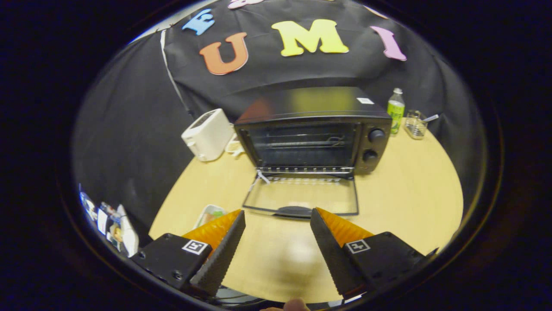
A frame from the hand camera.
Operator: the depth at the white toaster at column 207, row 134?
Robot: I'd say 46.8 cm.
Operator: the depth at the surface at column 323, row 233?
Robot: I'd say 10.6 cm.
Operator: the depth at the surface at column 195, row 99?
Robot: I'd say 74.0 cm.
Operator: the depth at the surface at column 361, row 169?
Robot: I'd say 33.4 cm.
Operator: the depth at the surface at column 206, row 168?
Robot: I'd say 52.7 cm.
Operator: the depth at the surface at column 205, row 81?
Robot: I'd say 64.8 cm.
